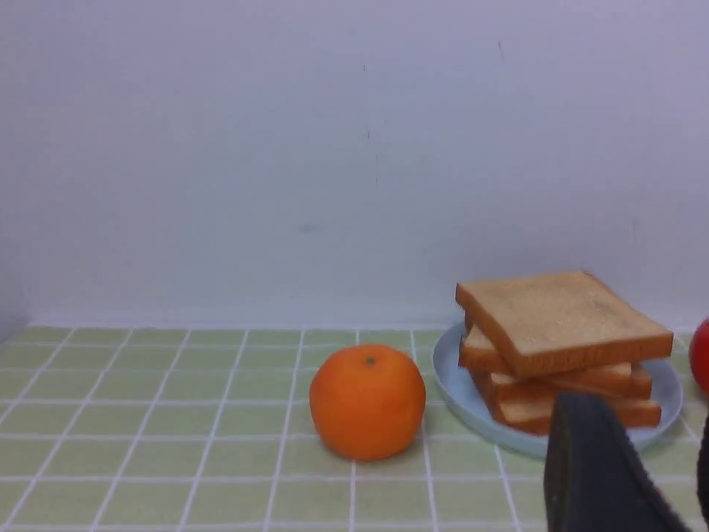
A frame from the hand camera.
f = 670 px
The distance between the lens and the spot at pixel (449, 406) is 46 centimeters.
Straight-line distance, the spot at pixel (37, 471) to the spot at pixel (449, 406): 26 centimeters.
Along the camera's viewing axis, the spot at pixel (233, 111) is 53 centimeters out.
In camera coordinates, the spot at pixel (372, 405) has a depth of 40 centimeters.
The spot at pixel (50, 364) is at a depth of 50 centimeters.
